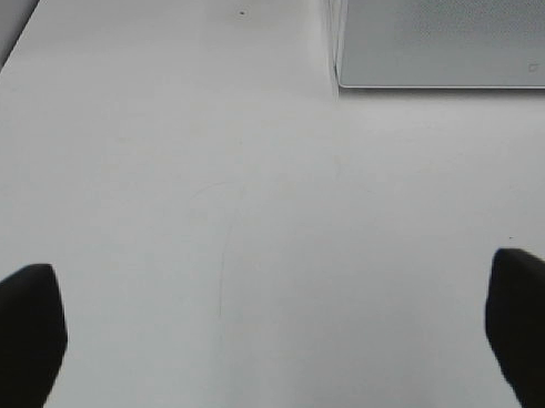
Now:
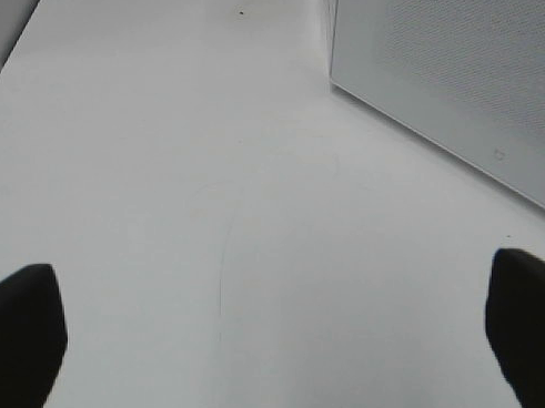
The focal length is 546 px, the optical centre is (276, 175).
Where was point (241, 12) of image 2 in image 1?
[241, 12]
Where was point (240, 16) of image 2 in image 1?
[240, 15]
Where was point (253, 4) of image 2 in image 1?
[253, 4]
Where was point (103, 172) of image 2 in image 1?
[103, 172]
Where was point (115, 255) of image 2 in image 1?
[115, 255]
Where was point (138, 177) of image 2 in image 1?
[138, 178]
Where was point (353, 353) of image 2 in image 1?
[354, 353]
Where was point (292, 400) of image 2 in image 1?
[293, 401]
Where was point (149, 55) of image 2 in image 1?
[149, 55]
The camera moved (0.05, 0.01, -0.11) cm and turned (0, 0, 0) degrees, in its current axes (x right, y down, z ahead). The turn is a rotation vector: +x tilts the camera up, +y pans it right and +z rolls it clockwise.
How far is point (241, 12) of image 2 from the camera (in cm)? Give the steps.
Match in image 1: (241, 12)
Lens distortion: small
With the camera's turn undone = (241, 12) rotated by (0, 0, 0) degrees = (241, 12)
Shift in x = 241 − 241 = 0 px, too small to triangulate
Estimated depth ≈ 63.6 cm
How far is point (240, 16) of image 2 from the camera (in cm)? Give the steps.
Match in image 1: (240, 15)
Lens distortion: small
With the camera's turn undone = (240, 15) rotated by (0, 0, 0) degrees = (240, 15)
Shift in y = 15 − 16 = -1 px, too small to triangulate
Estimated depth ≈ 63.2 cm
